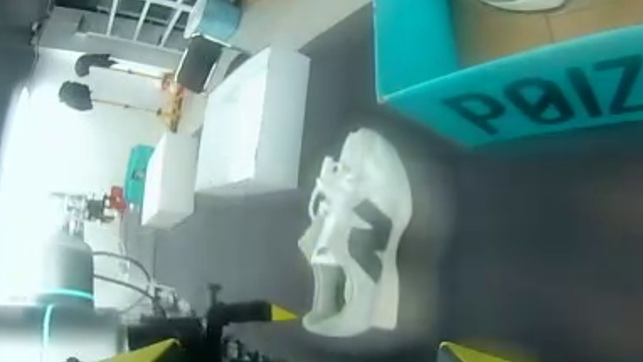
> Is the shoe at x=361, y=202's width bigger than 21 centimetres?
No.
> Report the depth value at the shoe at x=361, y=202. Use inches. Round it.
Approximately 18 inches.
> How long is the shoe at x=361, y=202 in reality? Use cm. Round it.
Approximately 28 centimetres.
